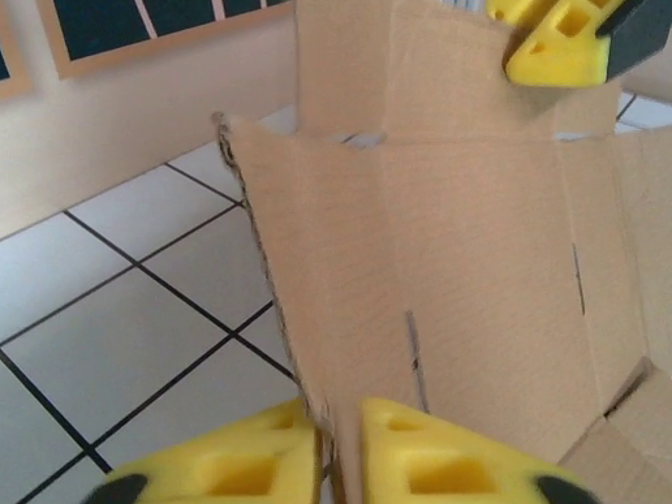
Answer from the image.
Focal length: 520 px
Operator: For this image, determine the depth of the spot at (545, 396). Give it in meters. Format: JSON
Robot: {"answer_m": 0.24}
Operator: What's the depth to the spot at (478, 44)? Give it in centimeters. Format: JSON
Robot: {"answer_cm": 19}
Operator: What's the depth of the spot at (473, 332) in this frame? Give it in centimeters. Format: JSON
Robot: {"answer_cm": 20}
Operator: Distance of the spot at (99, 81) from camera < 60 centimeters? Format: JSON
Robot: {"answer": true}
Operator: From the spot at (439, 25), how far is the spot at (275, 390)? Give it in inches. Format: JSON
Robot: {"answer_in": 8}
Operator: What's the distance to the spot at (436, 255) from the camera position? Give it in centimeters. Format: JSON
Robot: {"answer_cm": 18}
